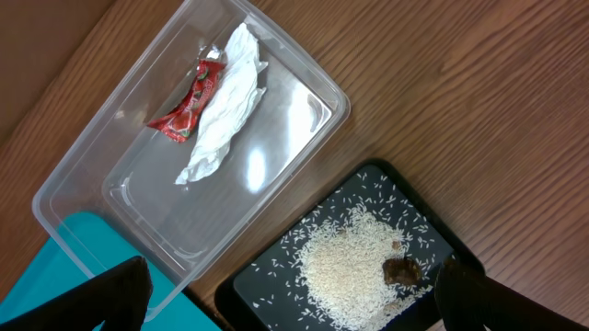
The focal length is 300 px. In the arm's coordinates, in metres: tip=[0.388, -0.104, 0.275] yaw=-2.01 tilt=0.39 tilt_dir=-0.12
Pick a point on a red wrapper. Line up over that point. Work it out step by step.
Red wrapper: at (177, 124)
Spot straight below the gripper: (322, 177)
Gap right in the image: about -0.180 m
Gap up in the image: about 0.067 m
Image right, in the arm's axes = (cos(yaw), sin(yaw)) = (cos(-2.01), sin(-2.01)) = (-0.425, -0.905)
Image up, in the arm's axes = (-sin(yaw), cos(yaw)) = (0.905, -0.425)
Move = gap right * image right + gap up * image up = -0.180 * (-0.425, -0.905) + 0.067 * (0.905, -0.425) = (0.137, 0.134) m
Goal = tip + move = (0.388, -0.104) + (0.137, 0.134) = (0.525, 0.030) m
Length of the move = sqrt(0.137^2 + 0.134^2) = 0.192 m
Lined up already (within 0.02 m)? 0.192 >= 0.02, so no
